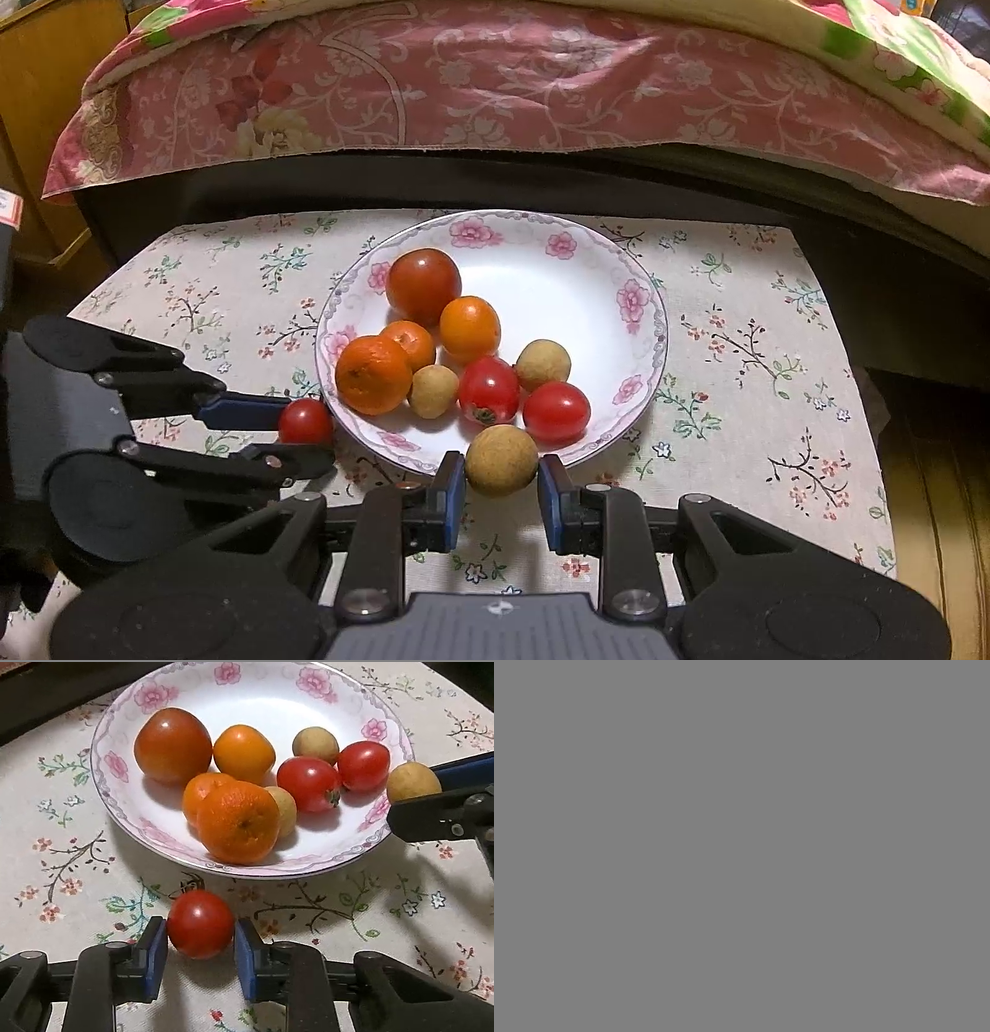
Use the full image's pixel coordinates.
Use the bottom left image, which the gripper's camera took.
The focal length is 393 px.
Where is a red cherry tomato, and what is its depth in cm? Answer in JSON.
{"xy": [200, 923], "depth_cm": 14.1}
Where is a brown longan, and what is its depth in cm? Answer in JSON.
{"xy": [412, 781], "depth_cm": 14.2}
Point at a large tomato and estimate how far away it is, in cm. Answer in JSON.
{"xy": [172, 743], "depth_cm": 19.1}
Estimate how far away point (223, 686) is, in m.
0.256
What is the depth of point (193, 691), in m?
0.252
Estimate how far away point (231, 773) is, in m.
0.200
